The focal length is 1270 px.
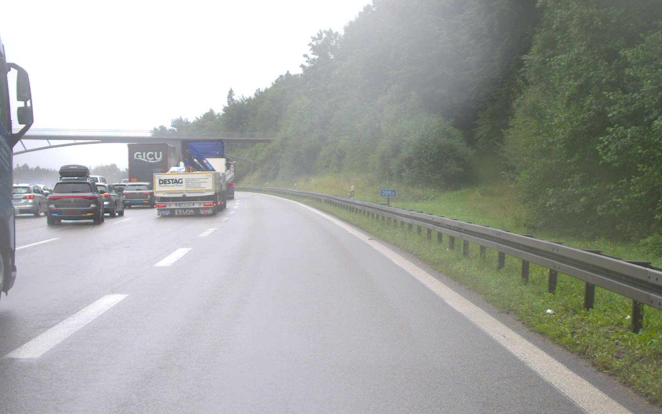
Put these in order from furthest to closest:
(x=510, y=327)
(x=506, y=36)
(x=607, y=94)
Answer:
(x=506, y=36)
(x=607, y=94)
(x=510, y=327)

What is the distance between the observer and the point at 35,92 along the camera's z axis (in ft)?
49.0

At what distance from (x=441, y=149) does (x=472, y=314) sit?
60.7m

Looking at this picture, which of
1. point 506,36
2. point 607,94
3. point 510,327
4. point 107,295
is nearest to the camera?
point 510,327

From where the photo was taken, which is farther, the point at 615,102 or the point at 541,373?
the point at 615,102

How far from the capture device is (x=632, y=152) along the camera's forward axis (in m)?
28.2

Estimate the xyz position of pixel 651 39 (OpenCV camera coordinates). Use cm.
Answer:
(797, -415, 3168)

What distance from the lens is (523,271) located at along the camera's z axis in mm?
19675

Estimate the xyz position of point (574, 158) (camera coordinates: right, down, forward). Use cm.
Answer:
(642, -128, 3363)

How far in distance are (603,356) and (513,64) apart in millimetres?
63507

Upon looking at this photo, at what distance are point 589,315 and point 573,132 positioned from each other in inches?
821

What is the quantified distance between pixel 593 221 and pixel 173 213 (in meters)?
22.3

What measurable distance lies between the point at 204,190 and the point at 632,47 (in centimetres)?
2645

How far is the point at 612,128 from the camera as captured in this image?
3313 cm

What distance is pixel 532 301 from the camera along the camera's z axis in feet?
49.0

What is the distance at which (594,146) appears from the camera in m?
33.3

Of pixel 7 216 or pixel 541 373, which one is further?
pixel 7 216

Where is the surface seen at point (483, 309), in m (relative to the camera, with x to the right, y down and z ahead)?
(1.81, 1.21, 15.19)

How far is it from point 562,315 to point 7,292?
606 cm

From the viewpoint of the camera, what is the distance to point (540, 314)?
45.0ft

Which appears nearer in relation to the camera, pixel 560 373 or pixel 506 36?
pixel 560 373

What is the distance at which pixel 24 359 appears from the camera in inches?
423

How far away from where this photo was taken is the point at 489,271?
65.0 ft
